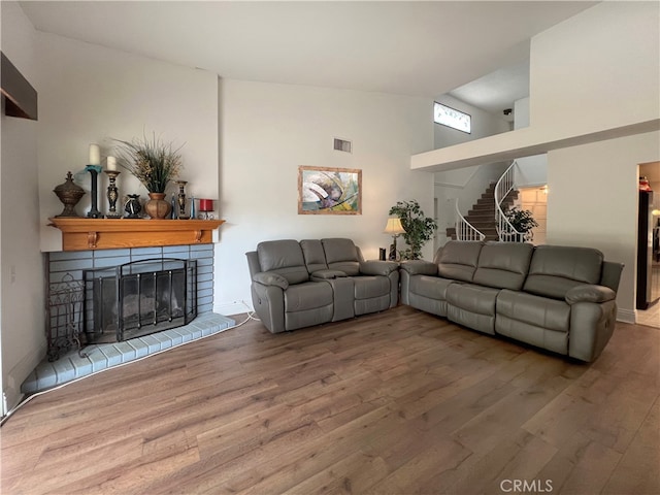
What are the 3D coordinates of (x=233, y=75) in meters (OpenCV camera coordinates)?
(-1.28, -2.28, 3.97)

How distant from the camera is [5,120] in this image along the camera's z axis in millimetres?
2074

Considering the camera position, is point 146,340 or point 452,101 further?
point 452,101

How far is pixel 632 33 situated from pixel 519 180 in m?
4.43

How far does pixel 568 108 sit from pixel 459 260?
2243mm

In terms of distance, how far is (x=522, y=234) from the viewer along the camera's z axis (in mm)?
6328

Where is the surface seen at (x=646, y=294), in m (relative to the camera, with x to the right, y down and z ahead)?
(4.42, 0.66, 4.20)

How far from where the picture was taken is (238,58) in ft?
11.7

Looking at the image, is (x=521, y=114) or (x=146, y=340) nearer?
(x=146, y=340)

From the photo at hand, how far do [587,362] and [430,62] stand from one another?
3917mm

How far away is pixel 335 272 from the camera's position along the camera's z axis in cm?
403

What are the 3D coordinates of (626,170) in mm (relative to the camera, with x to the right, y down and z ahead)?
(3669, -951, 3709)

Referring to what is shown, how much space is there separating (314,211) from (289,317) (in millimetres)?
1937

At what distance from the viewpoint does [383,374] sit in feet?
7.97

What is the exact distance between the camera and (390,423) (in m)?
1.83

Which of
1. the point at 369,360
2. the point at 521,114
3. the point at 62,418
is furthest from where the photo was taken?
the point at 521,114

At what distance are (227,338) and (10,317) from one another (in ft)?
5.48

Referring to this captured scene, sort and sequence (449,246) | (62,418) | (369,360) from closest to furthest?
(62,418) → (369,360) → (449,246)

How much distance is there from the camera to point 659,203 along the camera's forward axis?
189 inches

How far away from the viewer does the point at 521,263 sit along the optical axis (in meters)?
3.46

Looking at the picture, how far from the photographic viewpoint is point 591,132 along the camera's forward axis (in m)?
3.46

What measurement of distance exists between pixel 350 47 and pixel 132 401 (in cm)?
408

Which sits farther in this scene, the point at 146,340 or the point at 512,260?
the point at 512,260
